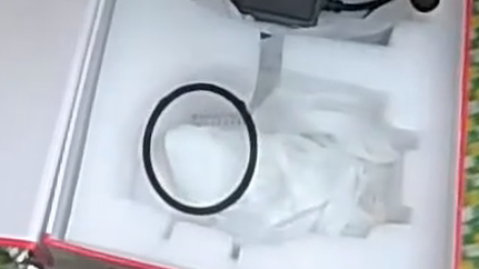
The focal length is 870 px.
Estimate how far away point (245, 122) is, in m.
0.516
